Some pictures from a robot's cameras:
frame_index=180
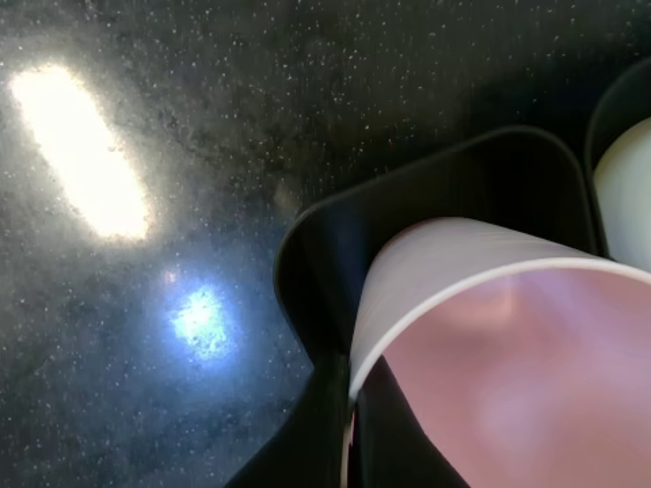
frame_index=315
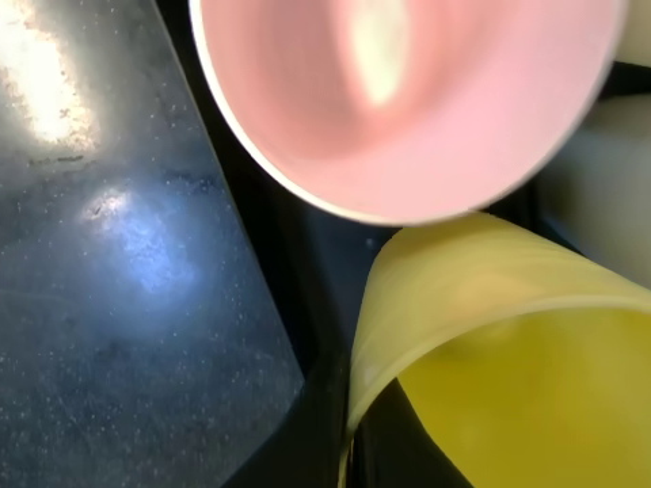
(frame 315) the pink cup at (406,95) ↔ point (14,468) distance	9.1 inches
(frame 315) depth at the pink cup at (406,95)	5.8 inches
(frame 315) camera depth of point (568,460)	4.9 inches
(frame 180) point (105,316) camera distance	6.7 inches
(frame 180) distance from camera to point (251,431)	7.4 inches
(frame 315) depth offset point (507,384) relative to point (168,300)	-1.5 inches
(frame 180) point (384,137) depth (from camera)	6.7 inches
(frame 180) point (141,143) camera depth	6.3 inches
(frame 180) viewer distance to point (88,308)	6.6 inches
